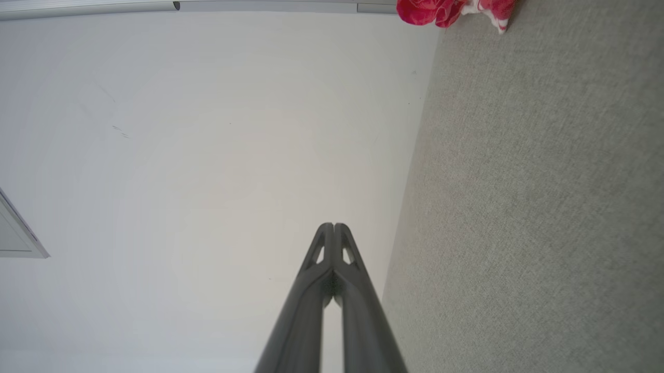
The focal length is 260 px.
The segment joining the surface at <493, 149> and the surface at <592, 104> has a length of 0.072 m.
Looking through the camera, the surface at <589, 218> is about 0.117 m away.
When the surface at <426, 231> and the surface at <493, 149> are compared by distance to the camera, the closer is the surface at <493, 149>.
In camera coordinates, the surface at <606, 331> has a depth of 0.107 m.
